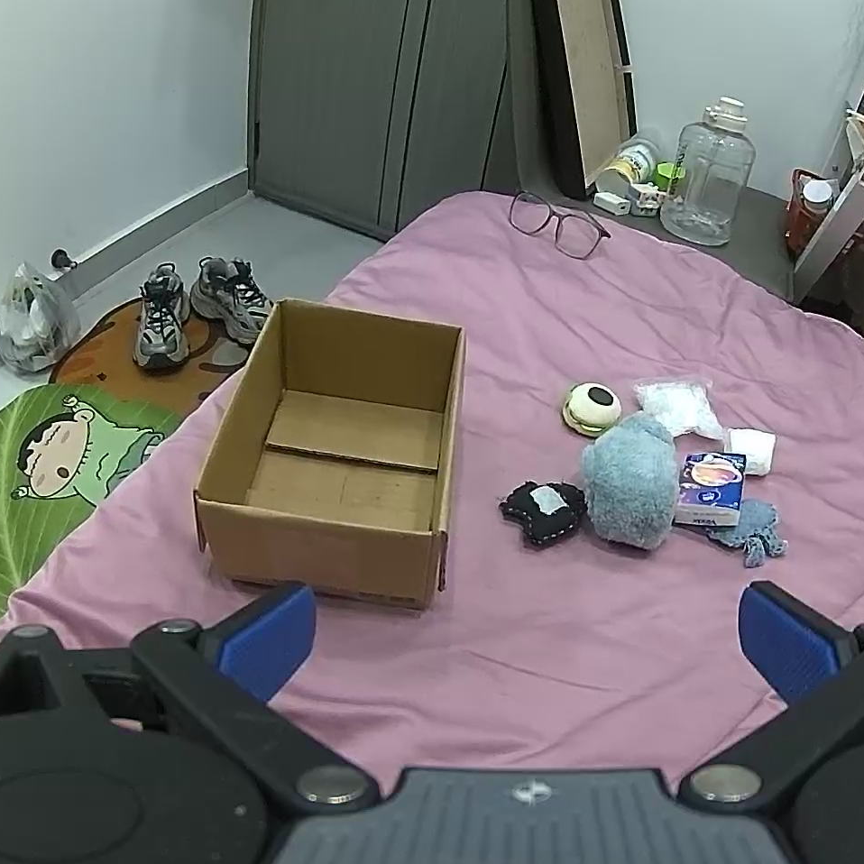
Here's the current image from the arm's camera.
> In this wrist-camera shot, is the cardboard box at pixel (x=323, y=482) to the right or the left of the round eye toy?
left
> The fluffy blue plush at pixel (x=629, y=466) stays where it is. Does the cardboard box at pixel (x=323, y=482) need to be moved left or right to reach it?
right
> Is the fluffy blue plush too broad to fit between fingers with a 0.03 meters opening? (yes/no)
Yes
